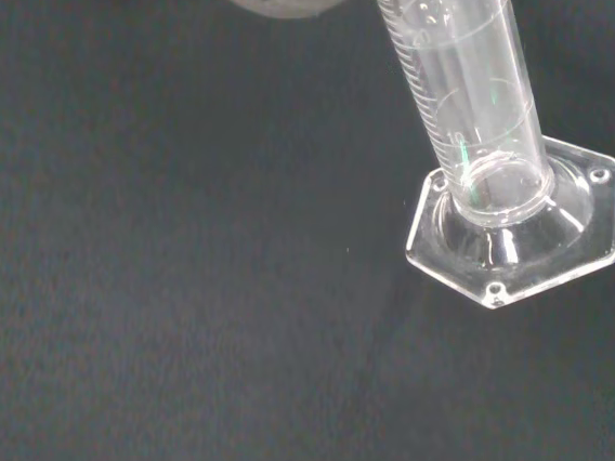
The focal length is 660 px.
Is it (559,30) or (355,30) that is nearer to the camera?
(355,30)

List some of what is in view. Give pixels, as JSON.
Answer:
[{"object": "tube", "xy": [457, 68]}]

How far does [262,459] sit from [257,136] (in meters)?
0.17

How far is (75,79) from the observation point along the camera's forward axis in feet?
0.95

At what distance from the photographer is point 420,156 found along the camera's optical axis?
1.104ft

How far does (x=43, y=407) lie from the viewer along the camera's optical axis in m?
0.31

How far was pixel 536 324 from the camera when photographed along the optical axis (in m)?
0.37

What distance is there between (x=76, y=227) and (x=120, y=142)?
0.143 ft

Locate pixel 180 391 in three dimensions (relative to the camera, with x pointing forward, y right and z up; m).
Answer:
(0.326, -0.062, -0.079)

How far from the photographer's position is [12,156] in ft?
0.95

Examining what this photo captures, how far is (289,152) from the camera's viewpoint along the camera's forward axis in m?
0.32

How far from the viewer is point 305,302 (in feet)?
1.10

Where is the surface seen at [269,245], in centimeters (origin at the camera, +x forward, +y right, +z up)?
(32.5, -1.9, -0.7)

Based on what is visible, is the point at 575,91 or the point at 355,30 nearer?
the point at 355,30

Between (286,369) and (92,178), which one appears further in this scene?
(286,369)

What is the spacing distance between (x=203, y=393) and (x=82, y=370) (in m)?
0.06

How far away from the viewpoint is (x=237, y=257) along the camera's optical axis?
1.057ft

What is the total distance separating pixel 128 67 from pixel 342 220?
123 mm
